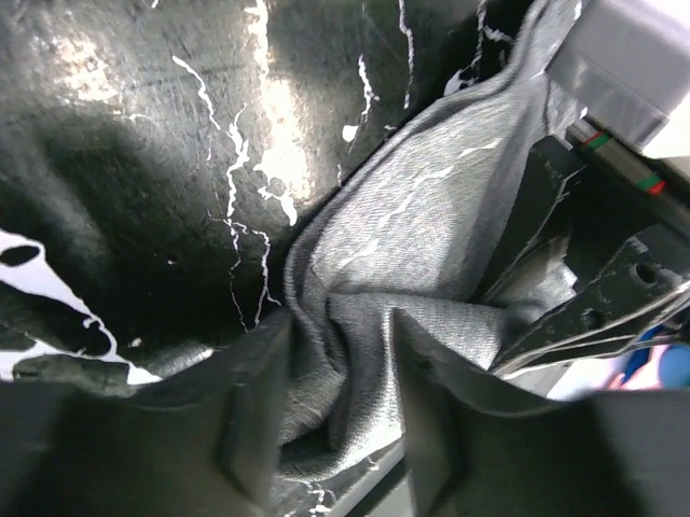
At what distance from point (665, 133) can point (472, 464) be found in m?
0.098

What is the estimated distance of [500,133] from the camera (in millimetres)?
193

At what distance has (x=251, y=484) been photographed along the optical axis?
0.277ft

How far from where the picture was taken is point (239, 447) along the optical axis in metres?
0.075

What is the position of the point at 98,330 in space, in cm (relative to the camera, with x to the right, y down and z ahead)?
(-6.5, 1.8, 10.9)

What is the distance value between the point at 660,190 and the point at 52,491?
17.6 centimetres

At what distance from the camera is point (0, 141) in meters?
0.082

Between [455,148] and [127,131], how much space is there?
0.126 meters

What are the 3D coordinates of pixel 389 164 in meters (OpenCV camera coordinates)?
(0.016, -0.036, 0.154)

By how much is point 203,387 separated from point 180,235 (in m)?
0.052

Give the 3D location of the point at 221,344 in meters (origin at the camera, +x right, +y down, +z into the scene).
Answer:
(-0.041, 0.027, 0.138)

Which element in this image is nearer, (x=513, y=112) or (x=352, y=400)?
(x=352, y=400)

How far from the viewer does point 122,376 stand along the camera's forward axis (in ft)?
0.389

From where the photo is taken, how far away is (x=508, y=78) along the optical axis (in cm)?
18.1

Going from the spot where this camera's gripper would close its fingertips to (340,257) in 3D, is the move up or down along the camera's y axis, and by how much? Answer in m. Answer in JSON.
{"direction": "up", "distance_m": 0.021}

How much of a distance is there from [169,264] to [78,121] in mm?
41

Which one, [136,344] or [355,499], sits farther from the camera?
[355,499]

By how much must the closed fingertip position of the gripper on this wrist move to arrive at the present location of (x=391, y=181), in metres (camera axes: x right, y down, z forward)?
(0.019, -0.050, 0.009)

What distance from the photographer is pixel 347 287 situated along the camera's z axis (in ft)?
0.543

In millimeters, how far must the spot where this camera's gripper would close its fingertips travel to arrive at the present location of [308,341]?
15

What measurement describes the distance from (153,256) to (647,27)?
135 mm

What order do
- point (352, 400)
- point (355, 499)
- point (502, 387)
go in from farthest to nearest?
point (355, 499)
point (352, 400)
point (502, 387)

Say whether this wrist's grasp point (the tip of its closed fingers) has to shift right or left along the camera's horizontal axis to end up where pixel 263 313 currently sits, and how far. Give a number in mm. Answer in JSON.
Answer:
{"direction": "left", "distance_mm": 27}

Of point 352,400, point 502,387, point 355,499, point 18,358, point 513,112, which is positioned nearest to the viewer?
point 502,387

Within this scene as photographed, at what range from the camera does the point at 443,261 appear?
0.664ft

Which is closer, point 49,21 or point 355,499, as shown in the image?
point 49,21

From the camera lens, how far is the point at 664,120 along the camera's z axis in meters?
0.100
